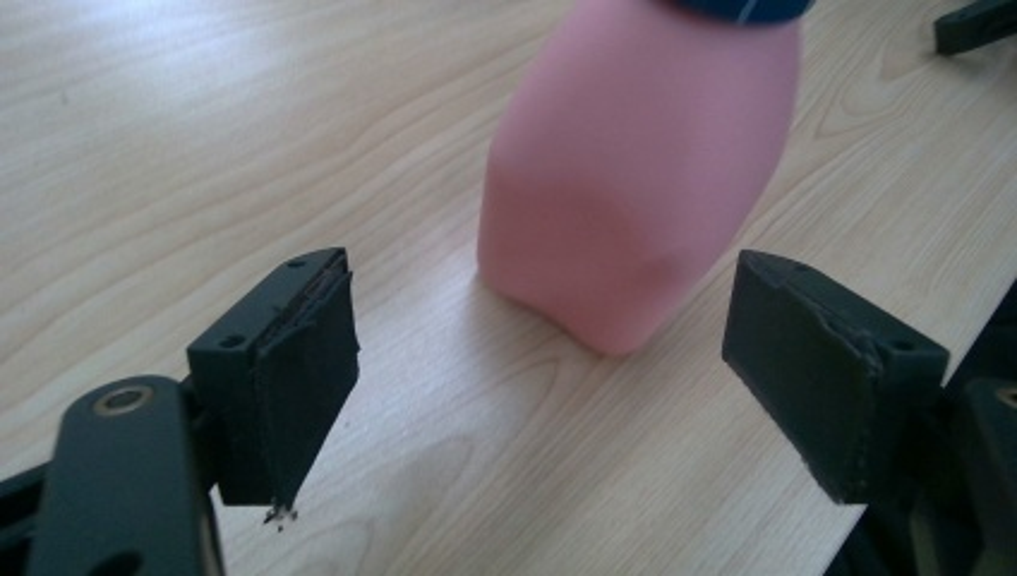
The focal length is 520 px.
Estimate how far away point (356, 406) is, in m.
0.164
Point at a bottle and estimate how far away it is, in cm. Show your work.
Pixel: (636, 181)
Endpoints: (532, 73), (752, 205)
Size in pixels = √((752 - 532)² + (205 - 73)²) = 257 px
True size ≈ 6.1 cm
Depth = focal length × true size / size in pixels = 520 × 6.1 / 257 = 12.3 cm
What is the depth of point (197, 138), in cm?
20.7
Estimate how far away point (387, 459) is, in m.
0.157
